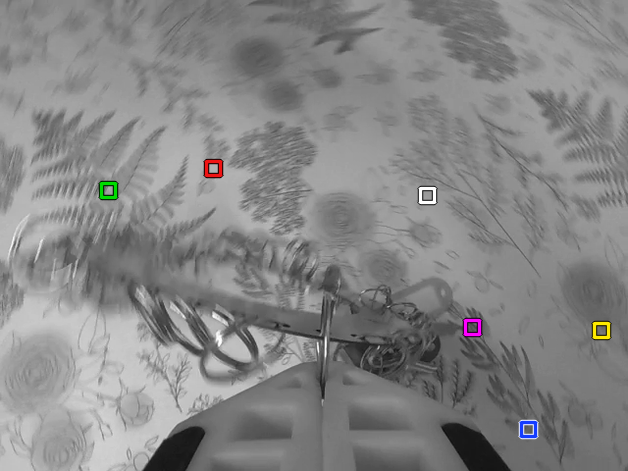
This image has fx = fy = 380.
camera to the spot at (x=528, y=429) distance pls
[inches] 8.6
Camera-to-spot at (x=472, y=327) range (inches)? 9.3
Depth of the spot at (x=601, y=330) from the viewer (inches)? 9.5
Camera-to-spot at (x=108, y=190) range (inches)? 9.7
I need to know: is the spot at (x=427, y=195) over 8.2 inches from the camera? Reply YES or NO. YES
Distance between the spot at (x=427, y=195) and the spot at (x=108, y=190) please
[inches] 8.3
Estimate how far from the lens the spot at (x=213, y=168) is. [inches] 10.1
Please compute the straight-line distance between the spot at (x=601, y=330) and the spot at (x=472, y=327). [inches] 3.4
